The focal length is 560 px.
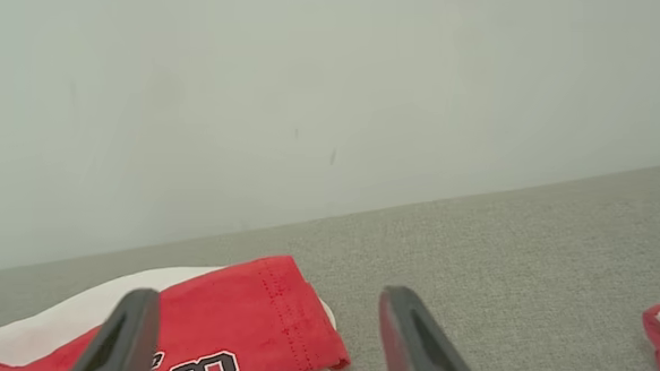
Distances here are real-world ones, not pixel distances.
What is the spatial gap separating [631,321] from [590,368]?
4.1 centimetres

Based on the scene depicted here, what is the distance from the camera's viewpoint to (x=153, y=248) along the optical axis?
46.4 centimetres

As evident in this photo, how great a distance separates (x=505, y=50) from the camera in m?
0.546

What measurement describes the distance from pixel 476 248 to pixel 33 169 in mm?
515

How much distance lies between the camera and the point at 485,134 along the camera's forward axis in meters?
0.579

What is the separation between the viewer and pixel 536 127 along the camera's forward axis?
0.573 metres

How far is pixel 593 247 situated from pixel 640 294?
0.053 metres

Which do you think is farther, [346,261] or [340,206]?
[340,206]

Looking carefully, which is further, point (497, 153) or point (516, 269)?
point (497, 153)

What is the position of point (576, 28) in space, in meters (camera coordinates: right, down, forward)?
(0.224, -0.141, 0.536)

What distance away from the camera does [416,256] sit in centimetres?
36.5

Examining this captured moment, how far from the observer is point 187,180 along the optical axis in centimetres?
61.7

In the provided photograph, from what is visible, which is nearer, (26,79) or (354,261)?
(354,261)

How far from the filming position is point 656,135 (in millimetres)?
569

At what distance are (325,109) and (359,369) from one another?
0.349 m

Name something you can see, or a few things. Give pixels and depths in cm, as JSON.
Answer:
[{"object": "shorts", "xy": [243, 336], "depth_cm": 23.9}]

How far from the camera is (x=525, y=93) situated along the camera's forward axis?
0.560 m

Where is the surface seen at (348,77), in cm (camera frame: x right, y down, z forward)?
(1.7, -10.6, 56.4)
